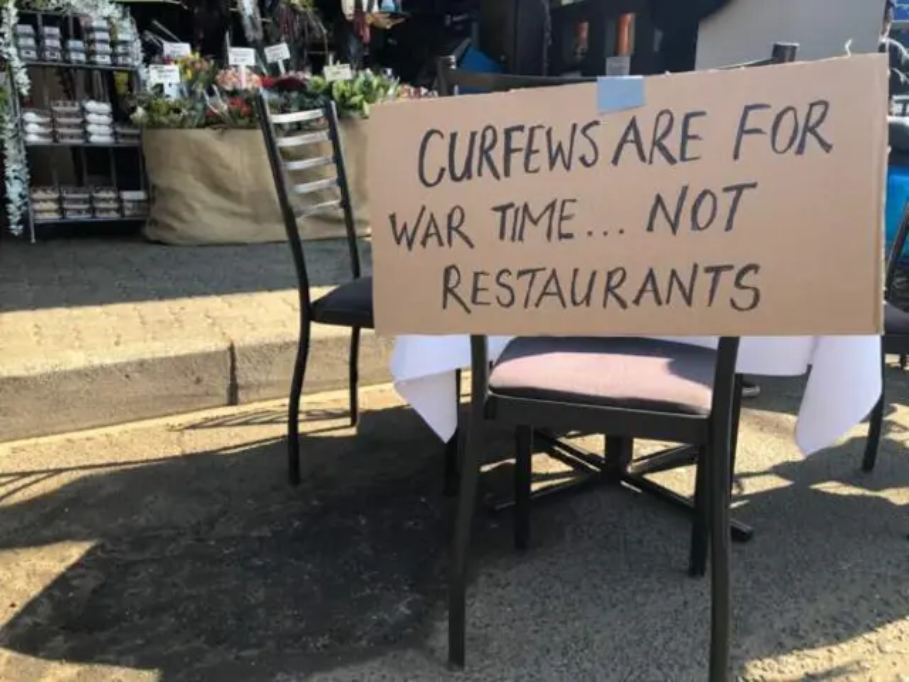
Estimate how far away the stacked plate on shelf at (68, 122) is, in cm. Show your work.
Endpoints: (68, 100), (68, 143)
Real span: about 27.4 cm
Span in pixels = 143 - 100 = 43 px
Focal length: about 830 px
Distance = focal length * real span / span in pixels = 830 * 27.4 / 43 = 528.9 cm
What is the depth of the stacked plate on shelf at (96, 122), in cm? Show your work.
Endpoints: (96, 100), (100, 143)
Real span: about 27.9 cm
Span in pixels = sqrt((100 - 96)^2 + (143 - 100)^2) = 43 px
Distance = focal length * real span / span in pixels = 830 * 27.9 / 43 = 538.5 cm
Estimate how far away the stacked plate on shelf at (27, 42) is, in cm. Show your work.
Endpoints: (25, 23), (29, 61)
Real span: about 23.0 cm
Span in pixels = sqrt((29 - 25)^2 + (61 - 23)^2) = 38 px
Distance = focal length * real span / span in pixels = 830 * 23.0 / 38 = 502.4 cm
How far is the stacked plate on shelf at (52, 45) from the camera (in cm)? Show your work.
Endpoints: (50, 25), (51, 61)
Real span: about 22.4 cm
Span in pixels = sqrt((51 - 50)^2 + (61 - 25)^2) = 36 px
Distance = focal length * real span / span in pixels = 830 * 22.4 / 36 = 516.4 cm
